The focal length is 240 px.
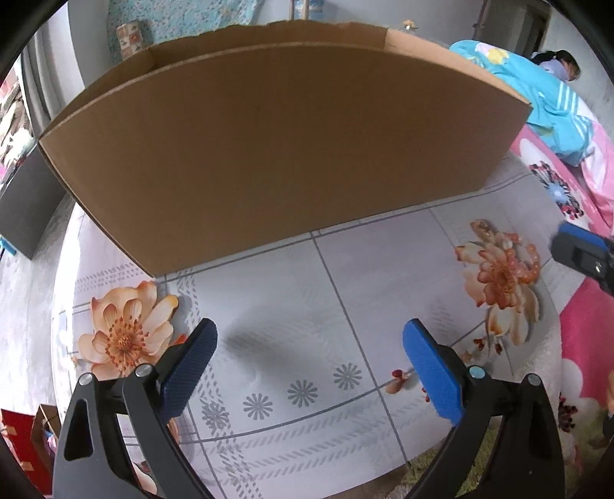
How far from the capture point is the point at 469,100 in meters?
0.079

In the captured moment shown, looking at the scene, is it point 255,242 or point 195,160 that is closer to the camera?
point 195,160

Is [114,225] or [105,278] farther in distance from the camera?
[105,278]

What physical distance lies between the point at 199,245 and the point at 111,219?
52mm

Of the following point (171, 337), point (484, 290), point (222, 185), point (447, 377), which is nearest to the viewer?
point (447, 377)

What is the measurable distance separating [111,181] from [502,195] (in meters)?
0.315

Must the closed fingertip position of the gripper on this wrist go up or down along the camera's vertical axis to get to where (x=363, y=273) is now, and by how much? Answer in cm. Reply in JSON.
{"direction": "up", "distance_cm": 2.6}

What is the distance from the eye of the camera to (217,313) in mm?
124

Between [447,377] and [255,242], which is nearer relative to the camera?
[447,377]

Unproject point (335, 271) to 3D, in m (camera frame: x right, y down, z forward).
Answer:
(0.017, 0.007, 0.139)

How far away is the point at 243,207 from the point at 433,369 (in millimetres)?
110

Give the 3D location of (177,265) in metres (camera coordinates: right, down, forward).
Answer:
(-0.078, 0.004, 0.128)

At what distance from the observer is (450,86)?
71 millimetres

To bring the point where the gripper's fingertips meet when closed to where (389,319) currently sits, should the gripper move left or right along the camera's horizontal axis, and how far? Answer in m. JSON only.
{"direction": "right", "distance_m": 0.047}

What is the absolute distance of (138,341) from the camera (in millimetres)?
109

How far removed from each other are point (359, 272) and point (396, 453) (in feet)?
0.365

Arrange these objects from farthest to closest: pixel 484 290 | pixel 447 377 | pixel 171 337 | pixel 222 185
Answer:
pixel 484 290 → pixel 171 337 → pixel 222 185 → pixel 447 377

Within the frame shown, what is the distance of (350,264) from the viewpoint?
0.466 ft

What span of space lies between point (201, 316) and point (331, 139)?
11.3cm

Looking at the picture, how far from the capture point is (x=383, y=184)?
0.130 m

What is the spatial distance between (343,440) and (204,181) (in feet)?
0.453

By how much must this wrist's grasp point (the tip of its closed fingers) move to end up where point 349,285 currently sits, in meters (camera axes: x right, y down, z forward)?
(0.025, -0.020, 0.005)

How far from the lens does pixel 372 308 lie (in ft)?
0.425

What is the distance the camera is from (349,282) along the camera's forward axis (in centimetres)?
13.6

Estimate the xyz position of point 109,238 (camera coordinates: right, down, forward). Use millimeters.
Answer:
(-98, -10, 86)

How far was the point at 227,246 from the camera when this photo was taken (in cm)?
13.1

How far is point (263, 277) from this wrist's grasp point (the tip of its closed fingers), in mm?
35
